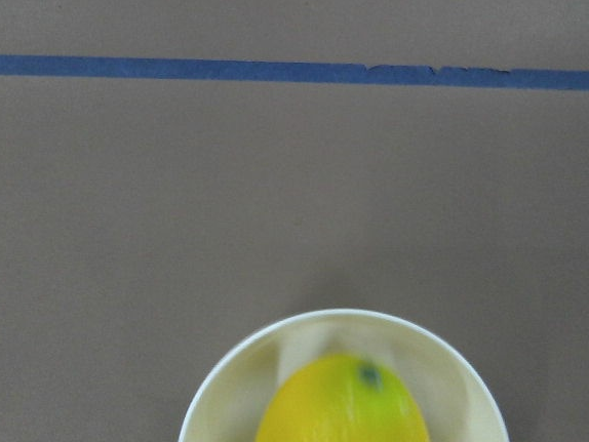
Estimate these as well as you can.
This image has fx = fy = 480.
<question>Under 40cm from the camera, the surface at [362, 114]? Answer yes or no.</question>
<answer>Yes.</answer>
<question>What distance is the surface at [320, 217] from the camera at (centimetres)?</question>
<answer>22.5cm.</answer>
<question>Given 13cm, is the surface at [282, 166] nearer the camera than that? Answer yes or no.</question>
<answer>No.</answer>
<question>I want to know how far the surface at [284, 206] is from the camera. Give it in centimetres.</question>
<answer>22.6cm.</answer>
